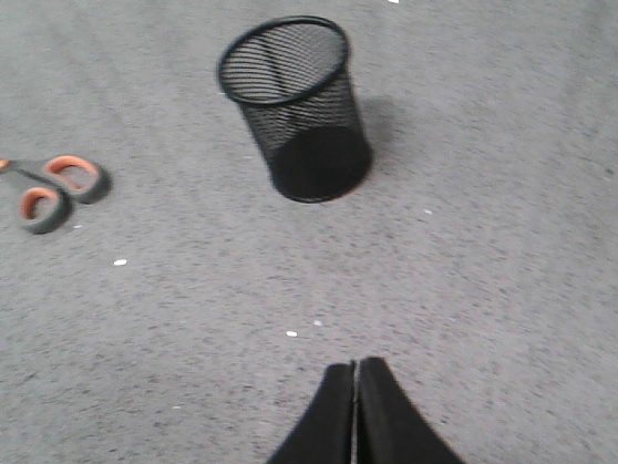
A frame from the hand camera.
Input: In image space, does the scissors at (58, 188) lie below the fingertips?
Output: no
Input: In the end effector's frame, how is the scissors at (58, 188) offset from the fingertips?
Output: left by 0.248 m, down by 0.039 m, forward by 0.356 m
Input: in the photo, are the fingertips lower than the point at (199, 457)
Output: no
